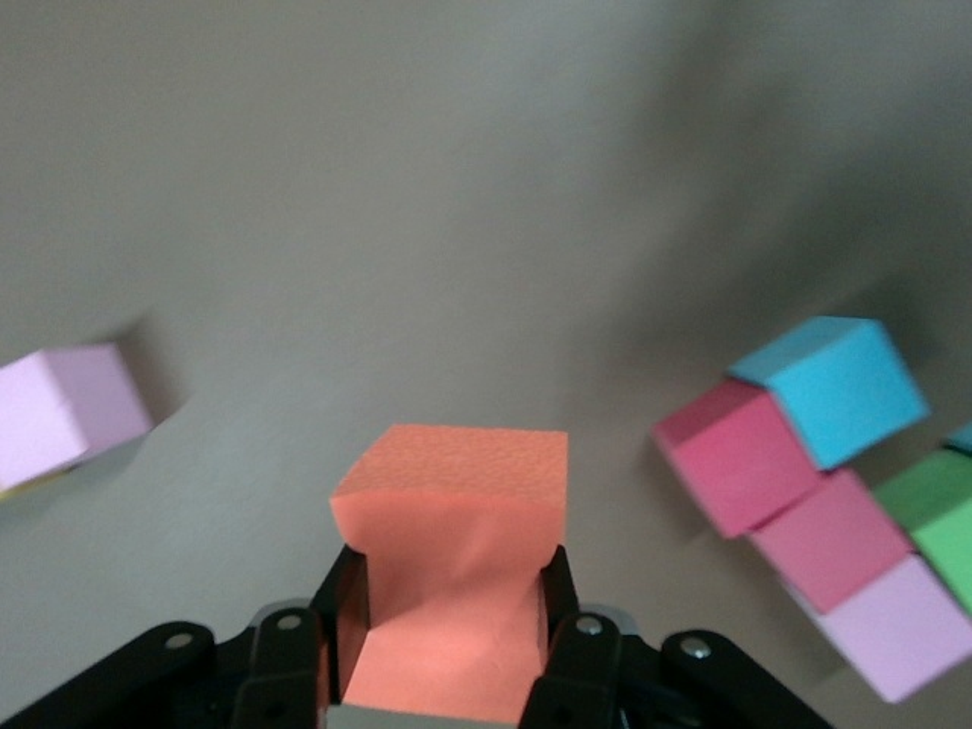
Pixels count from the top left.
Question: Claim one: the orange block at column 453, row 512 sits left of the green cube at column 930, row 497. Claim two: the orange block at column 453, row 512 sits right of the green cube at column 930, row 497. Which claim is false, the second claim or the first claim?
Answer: the second claim

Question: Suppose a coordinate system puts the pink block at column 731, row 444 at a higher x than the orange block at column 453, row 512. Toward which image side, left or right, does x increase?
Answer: right

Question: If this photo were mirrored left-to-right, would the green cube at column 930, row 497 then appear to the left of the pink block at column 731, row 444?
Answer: yes

